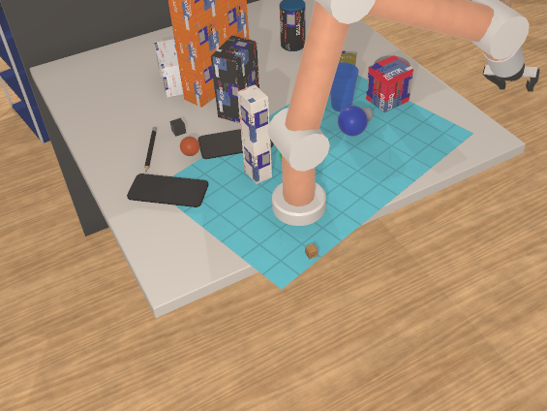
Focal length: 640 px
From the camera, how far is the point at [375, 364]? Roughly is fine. 174cm
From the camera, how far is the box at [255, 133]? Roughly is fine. 124cm
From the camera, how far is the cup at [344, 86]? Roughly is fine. 143cm
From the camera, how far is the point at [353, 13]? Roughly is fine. 97cm
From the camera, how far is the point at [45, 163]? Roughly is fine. 239cm
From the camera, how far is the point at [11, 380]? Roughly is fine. 175cm
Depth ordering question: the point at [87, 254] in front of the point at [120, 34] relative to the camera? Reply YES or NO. NO
